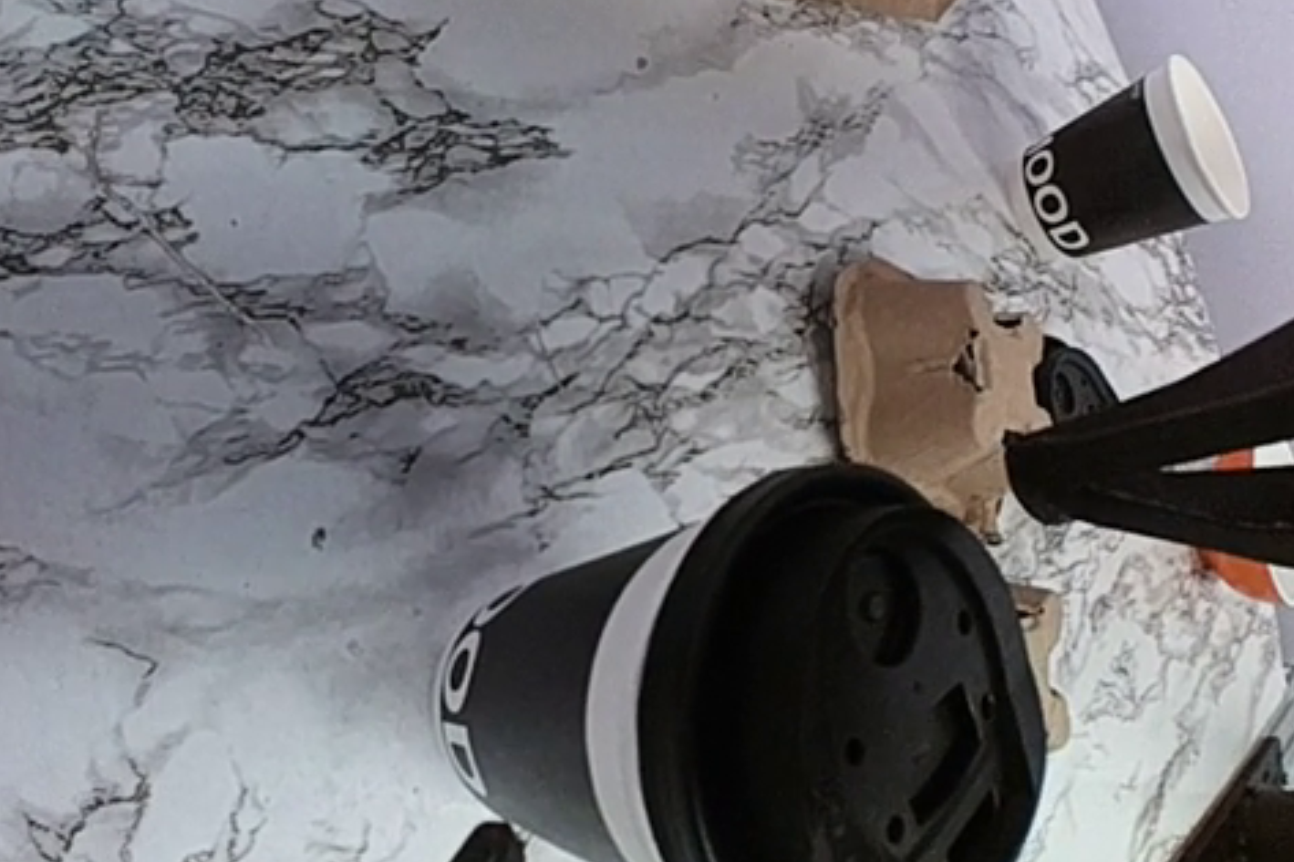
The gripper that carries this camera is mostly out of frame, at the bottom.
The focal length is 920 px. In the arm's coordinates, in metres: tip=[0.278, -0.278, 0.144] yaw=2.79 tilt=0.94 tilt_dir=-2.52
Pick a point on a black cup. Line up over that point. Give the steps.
Black cup: pixel (633, 710)
Where the gripper would land: (321, 747)
Gap right in the picture ~ 0.016 m
Gap up in the picture ~ 0.015 m
Picture right, in the arm's axes = (cos(yaw), sin(yaw)) = (cos(2.79), sin(2.79)) = (-0.939, 0.344)
Picture up, in the arm's axes = (-sin(yaw), cos(yaw)) = (-0.344, -0.939)
Move = gap right * picture right + gap up * picture up = 0.016 * (-0.939, 0.344) + 0.015 * (-0.344, -0.939) = (-0.020, -0.009) m
New position = tip + move = (0.278, -0.278) + (-0.020, -0.009) = (0.258, -0.287) m
Distance to move = sqrt((-0.020)**2 + (-0.009)**2) = 0.022 m
Lined up already (within 0.02 m)? 0.022 >= 0.02, so no
